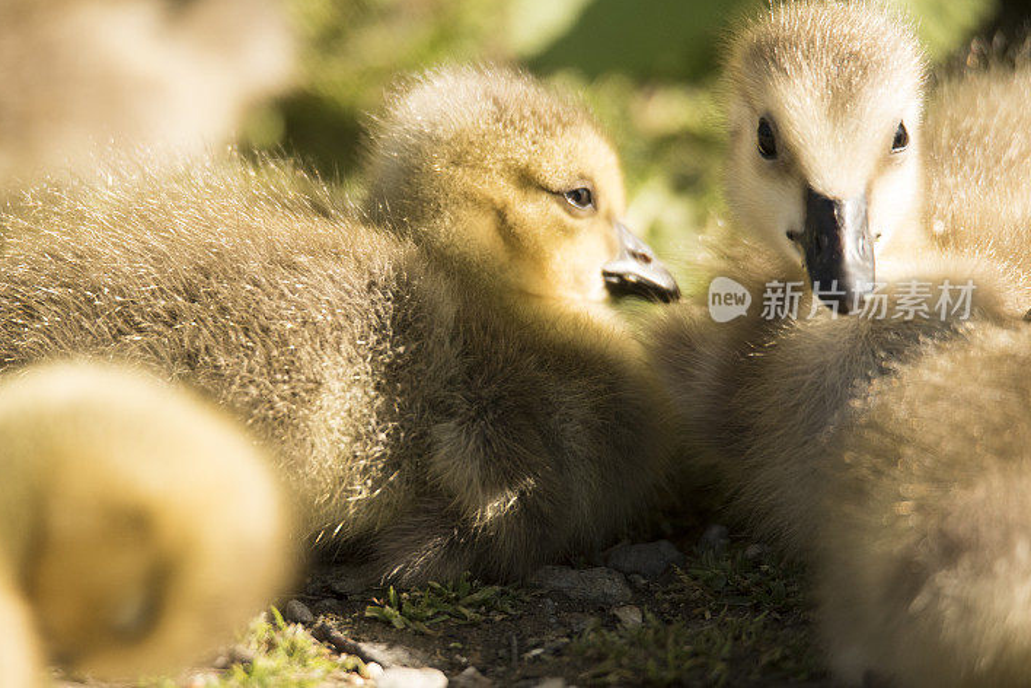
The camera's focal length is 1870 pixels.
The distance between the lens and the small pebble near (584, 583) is 36cm.
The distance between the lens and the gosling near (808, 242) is 34cm.
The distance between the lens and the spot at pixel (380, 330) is 35cm.
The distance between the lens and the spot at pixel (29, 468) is 29cm.
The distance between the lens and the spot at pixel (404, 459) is 35cm.
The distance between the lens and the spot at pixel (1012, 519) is 29cm.
